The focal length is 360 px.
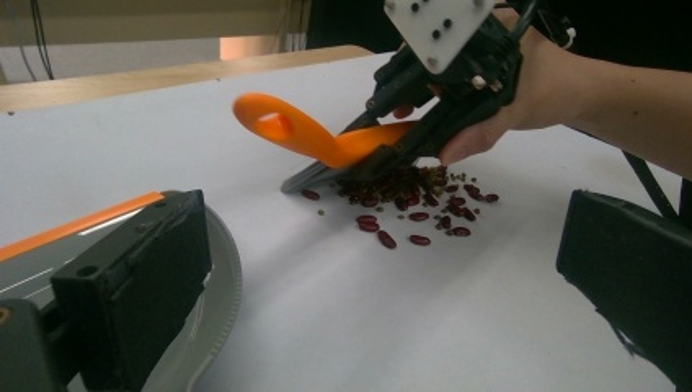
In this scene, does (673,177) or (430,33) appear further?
(673,177)

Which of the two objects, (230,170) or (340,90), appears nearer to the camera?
(230,170)

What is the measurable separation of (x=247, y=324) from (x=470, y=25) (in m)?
0.194

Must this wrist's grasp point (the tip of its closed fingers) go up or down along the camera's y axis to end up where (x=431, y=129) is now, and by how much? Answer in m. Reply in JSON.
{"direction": "up", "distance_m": 0.046}

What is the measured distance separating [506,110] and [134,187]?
10.70 inches

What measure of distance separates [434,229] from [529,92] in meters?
0.123

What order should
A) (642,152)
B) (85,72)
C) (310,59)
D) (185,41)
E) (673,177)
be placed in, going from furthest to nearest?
(185,41), (85,72), (310,59), (673,177), (642,152)

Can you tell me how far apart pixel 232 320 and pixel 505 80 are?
0.203 m

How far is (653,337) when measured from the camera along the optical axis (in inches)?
2.87

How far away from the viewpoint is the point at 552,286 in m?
0.266

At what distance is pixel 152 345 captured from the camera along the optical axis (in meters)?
0.068

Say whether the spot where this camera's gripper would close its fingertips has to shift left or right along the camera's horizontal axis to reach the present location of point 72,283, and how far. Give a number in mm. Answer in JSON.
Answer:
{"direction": "left", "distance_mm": 53}

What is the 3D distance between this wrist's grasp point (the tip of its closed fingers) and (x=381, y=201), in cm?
19.7

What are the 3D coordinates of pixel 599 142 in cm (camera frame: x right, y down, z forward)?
(38.9, -8.1, 53.8)

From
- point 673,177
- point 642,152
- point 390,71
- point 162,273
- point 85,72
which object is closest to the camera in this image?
point 162,273

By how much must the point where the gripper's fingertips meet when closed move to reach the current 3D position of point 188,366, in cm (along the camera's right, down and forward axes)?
(-8.0, 7.4, 4.5)

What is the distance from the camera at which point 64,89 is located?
14.72 inches

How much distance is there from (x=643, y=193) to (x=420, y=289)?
368 mm

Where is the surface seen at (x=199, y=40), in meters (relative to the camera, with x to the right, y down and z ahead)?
(-0.647, -0.691, 1.560)

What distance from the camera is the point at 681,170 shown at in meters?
0.285

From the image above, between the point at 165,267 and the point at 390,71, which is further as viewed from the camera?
the point at 390,71

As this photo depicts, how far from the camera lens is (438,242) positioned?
0.281 meters

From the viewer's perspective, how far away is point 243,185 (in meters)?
0.288

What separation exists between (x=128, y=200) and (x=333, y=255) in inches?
5.91

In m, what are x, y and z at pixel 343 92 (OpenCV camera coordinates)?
(-0.003, -0.143, 0.487)

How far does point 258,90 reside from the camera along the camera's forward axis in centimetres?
43.4

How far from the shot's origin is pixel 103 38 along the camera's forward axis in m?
1.293
